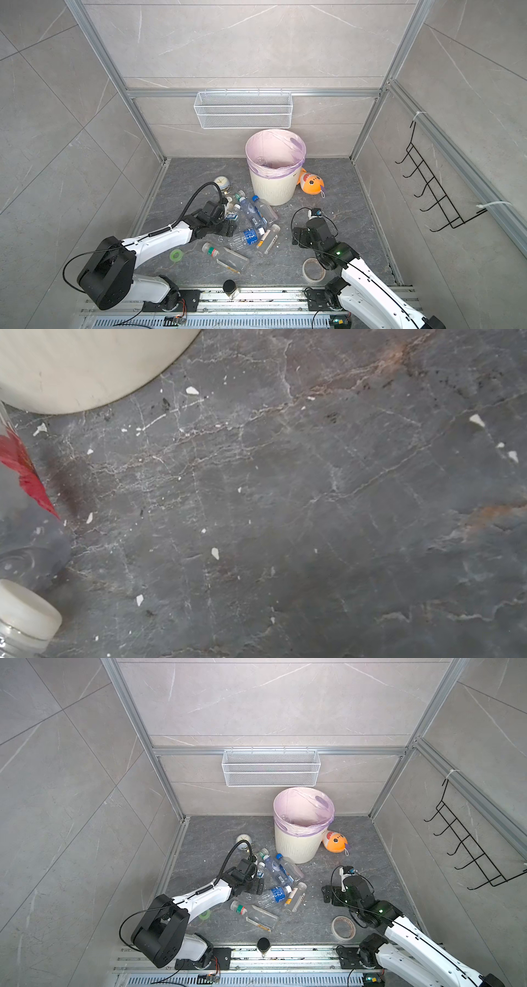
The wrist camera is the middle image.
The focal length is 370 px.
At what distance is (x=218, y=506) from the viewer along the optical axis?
21.9cm

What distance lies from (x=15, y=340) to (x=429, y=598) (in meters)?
0.244

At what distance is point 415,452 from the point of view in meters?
0.224

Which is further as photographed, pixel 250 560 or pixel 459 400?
pixel 459 400

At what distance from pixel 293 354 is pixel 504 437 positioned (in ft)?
0.396

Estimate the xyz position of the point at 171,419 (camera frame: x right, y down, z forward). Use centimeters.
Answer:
(-6.2, -4.4, 24.4)

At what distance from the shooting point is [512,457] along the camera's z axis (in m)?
0.220

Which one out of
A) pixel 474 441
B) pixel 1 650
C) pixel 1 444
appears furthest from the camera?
pixel 474 441

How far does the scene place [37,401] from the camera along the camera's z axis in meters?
0.236

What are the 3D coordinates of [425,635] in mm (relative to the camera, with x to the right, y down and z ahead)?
(75, 64, 187)

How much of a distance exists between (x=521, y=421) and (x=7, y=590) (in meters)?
0.273

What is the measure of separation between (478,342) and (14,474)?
262mm

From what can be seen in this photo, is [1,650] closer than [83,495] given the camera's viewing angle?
Yes

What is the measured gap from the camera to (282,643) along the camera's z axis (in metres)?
0.187

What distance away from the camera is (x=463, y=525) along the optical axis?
0.207m

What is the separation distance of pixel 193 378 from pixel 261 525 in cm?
10.7

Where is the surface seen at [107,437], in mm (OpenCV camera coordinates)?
(-106, -35, 243)

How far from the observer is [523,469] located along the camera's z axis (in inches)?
8.55

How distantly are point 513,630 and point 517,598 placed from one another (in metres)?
0.014

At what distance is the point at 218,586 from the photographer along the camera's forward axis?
200 mm

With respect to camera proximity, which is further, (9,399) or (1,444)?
(9,399)

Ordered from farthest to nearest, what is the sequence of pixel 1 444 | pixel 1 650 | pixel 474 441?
pixel 474 441 → pixel 1 444 → pixel 1 650

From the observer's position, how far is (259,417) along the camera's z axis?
0.240m
